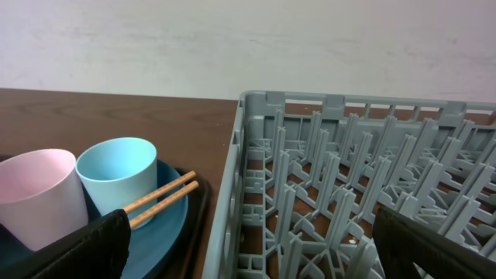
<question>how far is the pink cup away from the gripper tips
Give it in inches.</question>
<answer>9 inches</answer>
